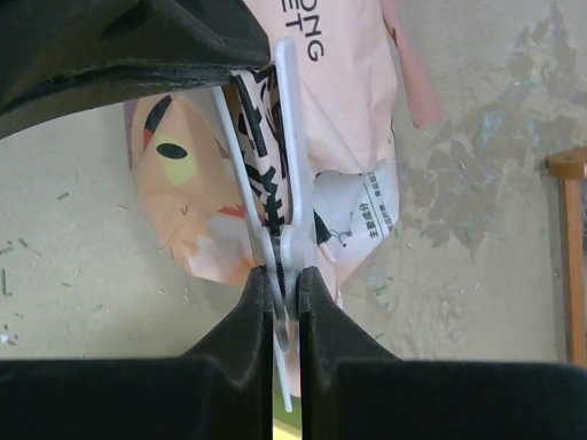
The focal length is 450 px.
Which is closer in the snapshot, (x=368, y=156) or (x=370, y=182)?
(x=368, y=156)

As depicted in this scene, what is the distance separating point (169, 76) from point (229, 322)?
5.8cm

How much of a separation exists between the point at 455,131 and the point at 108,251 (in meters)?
0.250

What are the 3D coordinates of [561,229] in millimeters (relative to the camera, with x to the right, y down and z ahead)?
(202, 7, 338)

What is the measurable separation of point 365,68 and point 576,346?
30.0 cm

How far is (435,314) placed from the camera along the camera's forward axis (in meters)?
0.343

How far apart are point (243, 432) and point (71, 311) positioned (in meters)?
0.291

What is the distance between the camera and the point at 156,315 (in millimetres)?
313

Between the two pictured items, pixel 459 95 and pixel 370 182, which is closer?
pixel 370 182

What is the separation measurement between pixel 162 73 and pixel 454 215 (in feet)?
0.889

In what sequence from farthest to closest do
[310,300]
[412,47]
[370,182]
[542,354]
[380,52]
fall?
[542,354]
[412,47]
[370,182]
[380,52]
[310,300]

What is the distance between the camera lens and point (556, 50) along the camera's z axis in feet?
1.014

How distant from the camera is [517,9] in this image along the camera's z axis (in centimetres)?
29.9

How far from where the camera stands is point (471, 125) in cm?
31.3

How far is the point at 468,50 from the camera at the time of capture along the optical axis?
0.300 meters

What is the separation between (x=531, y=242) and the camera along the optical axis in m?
0.341

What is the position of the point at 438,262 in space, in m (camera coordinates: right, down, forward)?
(0.108, 0.032, 0.334)

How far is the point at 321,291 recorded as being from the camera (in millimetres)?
117

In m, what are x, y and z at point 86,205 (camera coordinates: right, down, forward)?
(-0.134, -0.009, 0.289)

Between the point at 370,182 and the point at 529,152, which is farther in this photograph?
the point at 529,152

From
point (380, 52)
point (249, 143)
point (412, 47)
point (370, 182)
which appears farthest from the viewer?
point (412, 47)

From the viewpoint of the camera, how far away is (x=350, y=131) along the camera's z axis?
16.8cm

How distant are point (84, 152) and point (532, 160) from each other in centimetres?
30.8
